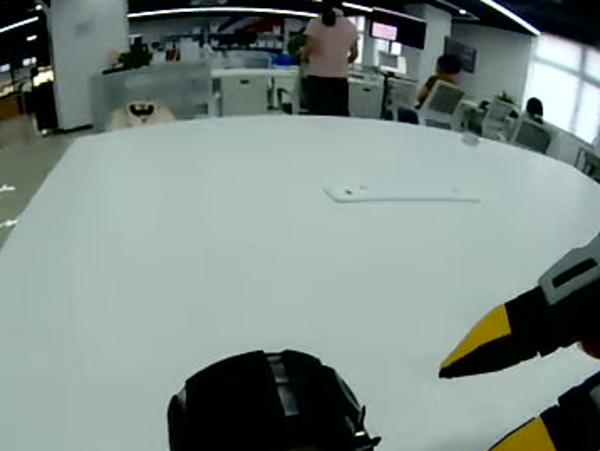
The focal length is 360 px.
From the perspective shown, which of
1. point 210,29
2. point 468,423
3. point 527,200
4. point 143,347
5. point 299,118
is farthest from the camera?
point 210,29

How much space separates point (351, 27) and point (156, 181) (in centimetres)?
305.6

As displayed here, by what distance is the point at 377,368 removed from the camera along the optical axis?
239 mm

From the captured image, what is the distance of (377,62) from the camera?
402.3cm

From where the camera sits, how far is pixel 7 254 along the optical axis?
0.323 meters

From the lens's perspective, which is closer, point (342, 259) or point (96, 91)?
point (342, 259)

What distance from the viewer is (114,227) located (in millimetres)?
382

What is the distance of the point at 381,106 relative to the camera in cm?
374.0

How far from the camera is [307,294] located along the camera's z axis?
30.4cm

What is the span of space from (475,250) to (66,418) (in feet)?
1.527

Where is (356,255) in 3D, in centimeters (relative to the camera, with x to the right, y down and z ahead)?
(5.8, 3.0, 36.9)

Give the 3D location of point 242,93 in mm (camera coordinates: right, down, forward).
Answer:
(-518, -1301, 3244)

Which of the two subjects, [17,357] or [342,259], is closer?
[17,357]

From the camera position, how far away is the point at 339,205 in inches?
18.78

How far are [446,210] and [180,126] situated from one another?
0.643 m

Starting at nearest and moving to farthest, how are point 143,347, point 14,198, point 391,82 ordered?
1. point 143,347
2. point 14,198
3. point 391,82

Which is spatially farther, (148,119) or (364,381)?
(148,119)

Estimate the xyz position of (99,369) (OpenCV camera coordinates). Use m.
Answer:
(-0.143, 0.096, 0.207)

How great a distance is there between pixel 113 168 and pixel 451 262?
54.8 centimetres

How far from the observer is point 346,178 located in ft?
1.872

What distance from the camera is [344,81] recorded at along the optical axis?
3.110 metres

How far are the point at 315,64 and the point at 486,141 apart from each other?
2161 mm

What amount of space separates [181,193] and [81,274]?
198mm
